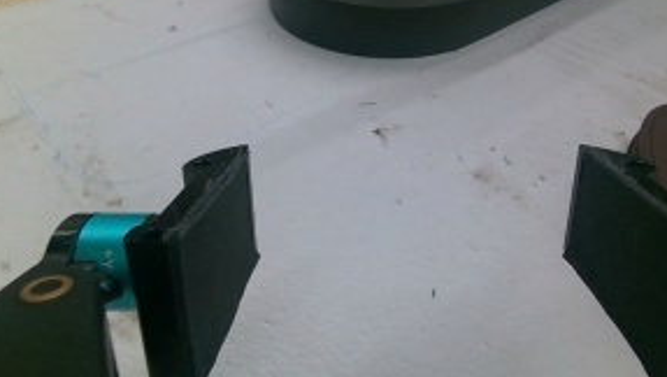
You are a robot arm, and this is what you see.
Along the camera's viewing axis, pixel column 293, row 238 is 191 millimetres out.
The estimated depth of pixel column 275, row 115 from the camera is 244 millimetres.
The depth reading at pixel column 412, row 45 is 272 millimetres.
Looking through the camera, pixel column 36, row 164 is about 224 millimetres away.
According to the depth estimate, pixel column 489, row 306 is 167 millimetres from the camera.
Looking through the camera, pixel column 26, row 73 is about 275 millimetres away.
